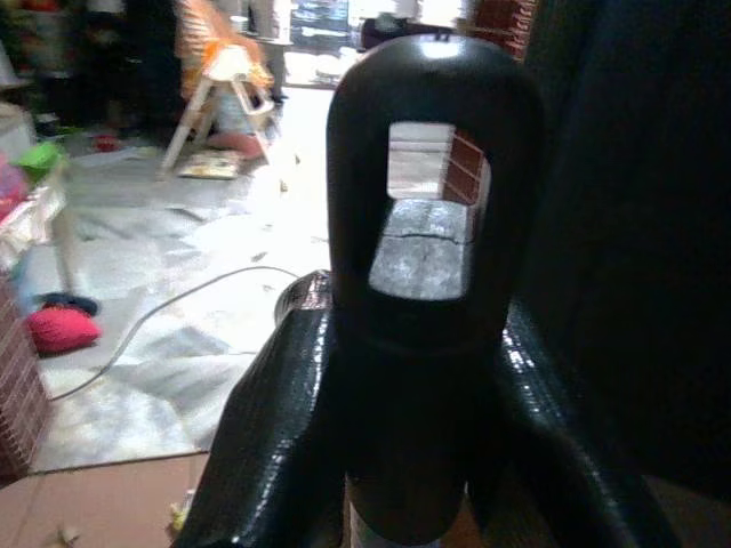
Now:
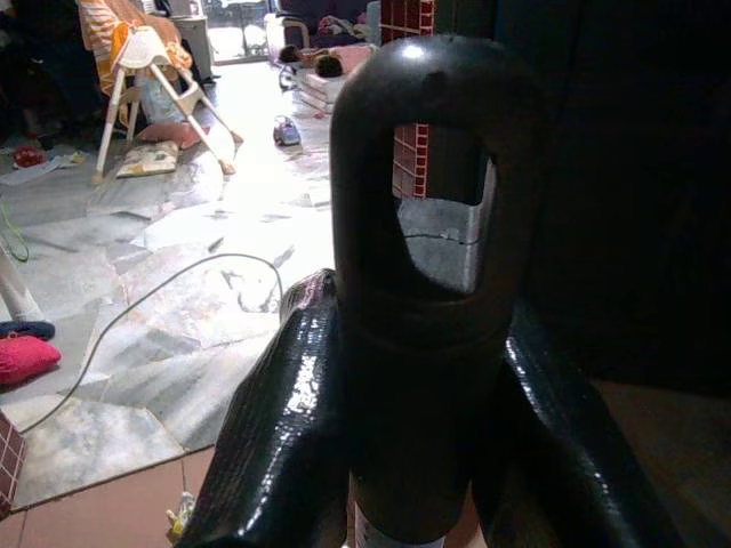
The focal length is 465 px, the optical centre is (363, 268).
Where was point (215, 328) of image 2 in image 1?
[245, 336]
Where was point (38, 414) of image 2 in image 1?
[68, 386]
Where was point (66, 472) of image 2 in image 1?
[85, 446]
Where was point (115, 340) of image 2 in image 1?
[152, 329]
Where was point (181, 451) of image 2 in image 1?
[193, 449]
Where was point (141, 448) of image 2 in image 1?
[157, 437]
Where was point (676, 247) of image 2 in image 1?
[720, 342]
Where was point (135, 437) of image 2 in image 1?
[153, 426]
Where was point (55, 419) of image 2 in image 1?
[83, 393]
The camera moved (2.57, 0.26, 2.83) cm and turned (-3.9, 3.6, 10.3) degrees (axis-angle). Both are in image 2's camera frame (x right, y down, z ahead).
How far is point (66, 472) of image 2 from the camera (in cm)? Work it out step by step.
Match in image 1: (85, 446)
Lens distortion: small
Corrected for the turn = (85, 446) rotated by (3.9, -3.6, -10.3) degrees = (87, 466)
Parallax in x = 87 - 66 = 21 px
Pixels from centre = 87 - 363 = -276 px
Depth = (focal length * move right - pixels from centre * move ahead) / parallax = (465 * 2.57 - (-276) * 2.83) / 21 = (1195.05 - (-781.08)) / 21 = 1976.13 / 21 = 94.1 cm
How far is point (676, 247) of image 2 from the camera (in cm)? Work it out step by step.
Match in image 1: (720, 342)
Lens distortion: small
Corrected for the turn = (720, 342) rotated by (3.9, -3.6, -10.3) degrees = (679, 248)
Parallax in x = 679 - 676 = 3 px, too small to triangulate
Depth: about 87.8 cm
